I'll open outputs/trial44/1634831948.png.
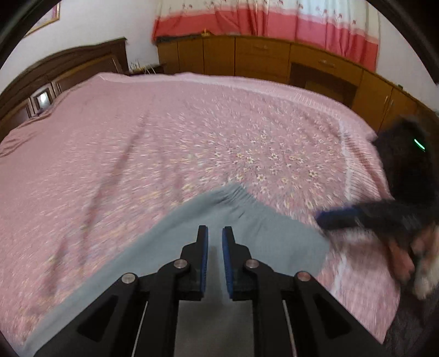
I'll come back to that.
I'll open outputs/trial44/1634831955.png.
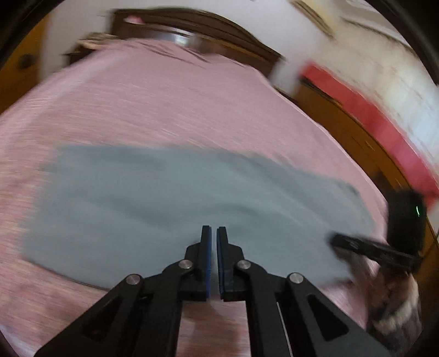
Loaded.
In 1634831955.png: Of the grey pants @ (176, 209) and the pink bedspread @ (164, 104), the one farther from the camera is the pink bedspread.
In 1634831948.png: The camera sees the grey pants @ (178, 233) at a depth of 6 in.
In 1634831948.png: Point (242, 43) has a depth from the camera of 49 in.
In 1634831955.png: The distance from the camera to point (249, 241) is 6 in.
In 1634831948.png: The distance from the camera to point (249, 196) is 8 in.
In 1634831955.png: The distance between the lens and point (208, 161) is 8 in.
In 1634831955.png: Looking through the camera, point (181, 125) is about 11 in away.
